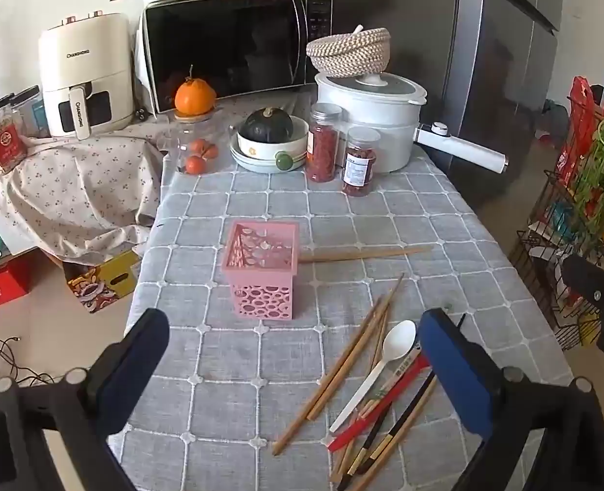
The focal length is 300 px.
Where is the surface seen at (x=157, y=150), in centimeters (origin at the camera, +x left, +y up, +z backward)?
(33.1, 21.5, -60.4)

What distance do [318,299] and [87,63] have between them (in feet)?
2.126

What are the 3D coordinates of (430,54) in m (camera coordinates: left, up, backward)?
(-0.327, 0.467, -0.581)

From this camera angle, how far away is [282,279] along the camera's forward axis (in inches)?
11.88

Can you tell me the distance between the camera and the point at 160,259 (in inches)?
16.44

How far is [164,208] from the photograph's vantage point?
1.656ft

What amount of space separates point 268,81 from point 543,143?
93.17 inches

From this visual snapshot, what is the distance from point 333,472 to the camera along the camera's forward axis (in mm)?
228

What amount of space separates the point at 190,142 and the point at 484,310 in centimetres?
59.7

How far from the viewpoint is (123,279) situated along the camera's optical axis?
27.06 inches

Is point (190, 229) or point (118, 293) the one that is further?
point (118, 293)

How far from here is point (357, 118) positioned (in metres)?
0.504

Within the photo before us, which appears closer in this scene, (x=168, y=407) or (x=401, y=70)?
(x=168, y=407)

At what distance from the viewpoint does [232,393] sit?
28.8 cm

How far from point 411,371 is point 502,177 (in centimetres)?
108.2

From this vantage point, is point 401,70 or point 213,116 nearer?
point 213,116

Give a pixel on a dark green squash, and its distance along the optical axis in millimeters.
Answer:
(267, 125), 546 millimeters

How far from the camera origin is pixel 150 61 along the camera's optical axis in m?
0.459

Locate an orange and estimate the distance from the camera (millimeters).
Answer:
(193,96), 472 millimeters
